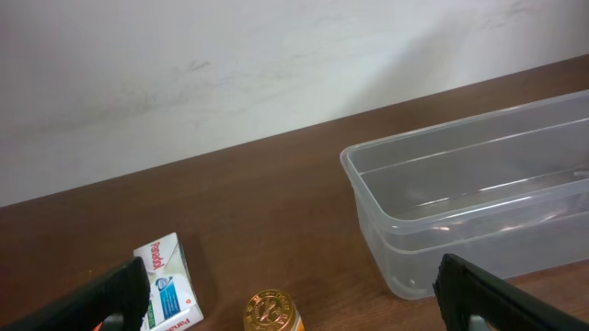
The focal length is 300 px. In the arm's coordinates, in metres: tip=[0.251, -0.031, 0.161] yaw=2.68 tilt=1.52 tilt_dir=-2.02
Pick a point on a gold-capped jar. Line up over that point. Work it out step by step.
Gold-capped jar: pixel (271, 313)
Spot straight below the gripper: below the image
Offset right in the image ≈ -0.041 m
Offset up in the image ≈ 0.071 m
Image right, in the arm's axes = (cos(yaw), sin(yaw)) = (cos(2.68), sin(2.68)) = (-0.895, 0.445)
Image up, in the arm's axes = (-sin(yaw), cos(yaw)) = (-0.445, -0.895)
Move = offset right · image right + offset up · image up = -0.041 · (-0.895, 0.445) + 0.071 · (-0.445, -0.895) = (0.005, -0.082) m
New position = tip + move = (0.251, -0.031) + (0.005, -0.082) = (0.256, -0.113) m
Distance to move = √(0.005² + (-0.082)²) = 0.082 m
Lined up before moving (within 0.02 m)? 0.082 ≥ 0.02, so no
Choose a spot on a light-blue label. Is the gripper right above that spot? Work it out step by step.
Light-blue label: pixel (164, 283)
Spot straight below the gripper: below the image
Offset right in the image ≈ -0.158 m
Offset up in the image ≈ 0.132 m
Image right, in the arm's axes = (cos(yaw), sin(yaw)) = (cos(2.68), sin(2.68)) = (-0.895, 0.445)
Image up, in the arm's axes = (-sin(yaw), cos(yaw)) = (-0.445, -0.895)
Move = offset right · image right + offset up · image up = -0.158 · (-0.895, 0.445) + 0.132 · (-0.445, -0.895) = (0.083, -0.188) m
New position = tip + move = (0.251, -0.031) + (0.083, -0.188) = (0.334, -0.219) m
Distance to move = √(0.083² + (-0.188)²) = 0.206 m
Lined up (within 0.02 m)? 0.206 ≥ 0.02, so no
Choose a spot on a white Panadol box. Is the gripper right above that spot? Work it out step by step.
White Panadol box: pixel (175, 313)
Spot straight below the gripper: below the image
Offset right in the image ≈ -0.137 m
Offset up in the image ≈ 0.100 m
Image right, in the arm's axes = (cos(yaw), sin(yaw)) = (cos(2.68), sin(2.68)) = (-0.895, 0.445)
Image up, in the arm's axes = (-sin(yaw), cos(yaw)) = (-0.445, -0.895)
Move = offset right · image right + offset up · image up = -0.137 · (-0.895, 0.445) + 0.100 · (-0.445, -0.895) = (0.078, -0.150) m
New position = tip + move = (0.251, -0.031) + (0.078, -0.150) = (0.329, -0.181) m
Distance to move = √(0.078² + (-0.150)²) = 0.169 m
Lined up (within 0.02 m)? 0.169 ≥ 0.02, so no
